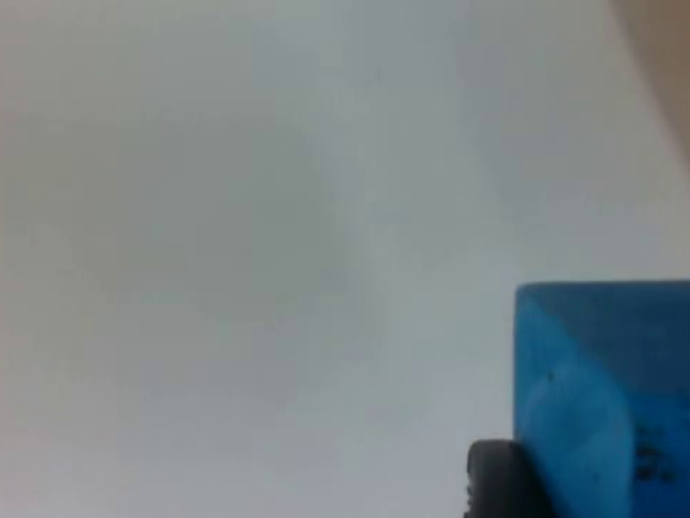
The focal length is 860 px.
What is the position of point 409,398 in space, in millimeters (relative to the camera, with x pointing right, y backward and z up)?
(20, -265, -43)

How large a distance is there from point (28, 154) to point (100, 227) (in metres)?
0.030

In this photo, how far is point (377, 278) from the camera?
26.5cm

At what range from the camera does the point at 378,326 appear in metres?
0.265

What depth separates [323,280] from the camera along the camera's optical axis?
0.264 metres

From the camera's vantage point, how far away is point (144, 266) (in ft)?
0.851

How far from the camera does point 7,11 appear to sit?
0.851ft

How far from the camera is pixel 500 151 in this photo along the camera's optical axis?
27.0cm

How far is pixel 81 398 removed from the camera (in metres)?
0.256

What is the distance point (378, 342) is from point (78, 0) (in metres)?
0.136

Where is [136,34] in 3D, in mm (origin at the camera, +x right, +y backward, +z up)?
(-62, -262, 67)

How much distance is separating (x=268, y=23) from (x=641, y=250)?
13.6cm

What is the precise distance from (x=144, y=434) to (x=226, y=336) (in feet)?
0.120

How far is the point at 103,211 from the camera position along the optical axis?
25.9 centimetres

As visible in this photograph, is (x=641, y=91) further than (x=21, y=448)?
Yes

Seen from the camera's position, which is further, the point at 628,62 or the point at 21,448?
the point at 628,62

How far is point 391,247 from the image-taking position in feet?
0.873

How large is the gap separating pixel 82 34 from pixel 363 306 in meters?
0.116

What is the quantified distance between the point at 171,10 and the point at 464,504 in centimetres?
17.4

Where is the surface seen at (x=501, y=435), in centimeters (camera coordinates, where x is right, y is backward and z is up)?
(4.8, -26.6, -5.5)
